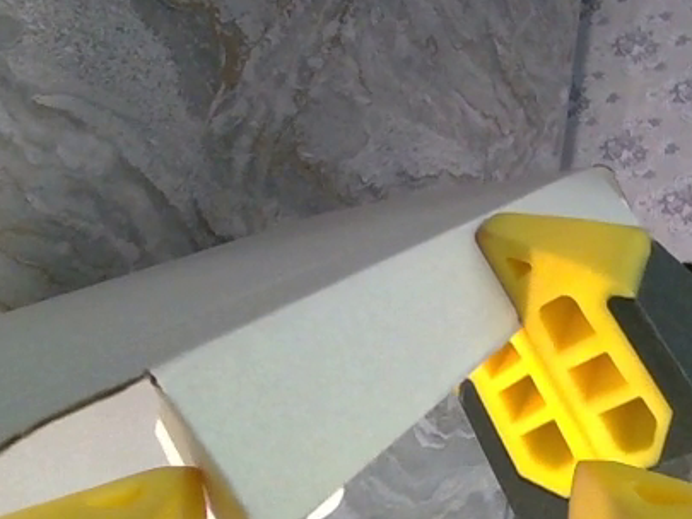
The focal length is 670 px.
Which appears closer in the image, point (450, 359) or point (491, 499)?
point (450, 359)

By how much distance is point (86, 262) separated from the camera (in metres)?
0.266

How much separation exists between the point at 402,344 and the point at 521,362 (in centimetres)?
4.1

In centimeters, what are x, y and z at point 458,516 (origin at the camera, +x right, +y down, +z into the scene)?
(8.7, 19.9, 51.7)

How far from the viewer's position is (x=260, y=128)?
1.088 feet

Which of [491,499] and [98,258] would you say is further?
[491,499]

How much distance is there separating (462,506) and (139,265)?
1.150 feet

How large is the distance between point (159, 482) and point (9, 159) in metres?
0.194

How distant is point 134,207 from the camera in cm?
28.1

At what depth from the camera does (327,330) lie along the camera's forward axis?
0.367 ft

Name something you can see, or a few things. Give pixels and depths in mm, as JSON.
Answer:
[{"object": "folded-up panel", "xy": [315, 332], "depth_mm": 110}]

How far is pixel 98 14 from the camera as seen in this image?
26.2 cm

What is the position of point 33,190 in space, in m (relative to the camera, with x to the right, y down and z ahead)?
(-0.114, -0.025, 0.248)

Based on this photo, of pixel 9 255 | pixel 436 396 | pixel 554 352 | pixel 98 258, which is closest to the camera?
pixel 436 396

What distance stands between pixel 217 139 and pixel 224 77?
0.029m

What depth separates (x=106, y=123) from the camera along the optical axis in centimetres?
26.8

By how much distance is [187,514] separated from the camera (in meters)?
0.087

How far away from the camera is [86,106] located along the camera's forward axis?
261 mm
